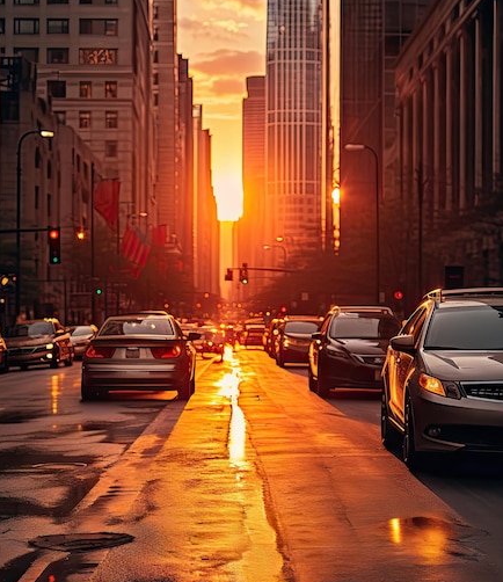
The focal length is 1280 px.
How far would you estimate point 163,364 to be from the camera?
23.8 metres

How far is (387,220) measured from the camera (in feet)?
243

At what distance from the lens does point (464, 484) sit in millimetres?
12084

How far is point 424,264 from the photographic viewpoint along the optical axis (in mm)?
78395

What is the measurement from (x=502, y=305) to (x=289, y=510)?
4888 millimetres

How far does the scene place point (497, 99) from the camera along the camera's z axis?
70.5 meters

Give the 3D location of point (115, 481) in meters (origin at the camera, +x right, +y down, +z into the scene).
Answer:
(-1.29, 1.80, 12.05)

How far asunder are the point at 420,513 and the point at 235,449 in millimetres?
5286

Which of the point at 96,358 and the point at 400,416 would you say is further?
the point at 96,358

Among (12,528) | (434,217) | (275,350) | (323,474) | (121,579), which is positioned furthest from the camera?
(434,217)

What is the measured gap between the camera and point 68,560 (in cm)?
798

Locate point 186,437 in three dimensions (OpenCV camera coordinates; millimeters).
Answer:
(-857, 1918, 16707)

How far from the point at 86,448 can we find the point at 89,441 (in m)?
0.92

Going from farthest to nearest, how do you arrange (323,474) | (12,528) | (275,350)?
(275,350)
(323,474)
(12,528)

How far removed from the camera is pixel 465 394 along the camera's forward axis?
12.2 m

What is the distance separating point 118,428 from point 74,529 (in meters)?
9.00

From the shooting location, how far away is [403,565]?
782 centimetres

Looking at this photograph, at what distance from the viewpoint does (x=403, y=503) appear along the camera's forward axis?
1069cm

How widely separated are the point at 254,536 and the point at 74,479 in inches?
147

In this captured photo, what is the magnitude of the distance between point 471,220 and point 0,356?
26.7m

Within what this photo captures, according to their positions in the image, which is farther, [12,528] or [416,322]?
[416,322]

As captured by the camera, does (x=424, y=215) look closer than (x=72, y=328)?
No

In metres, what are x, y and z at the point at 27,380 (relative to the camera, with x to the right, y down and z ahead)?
(-6.23, 2.49, 35.44)
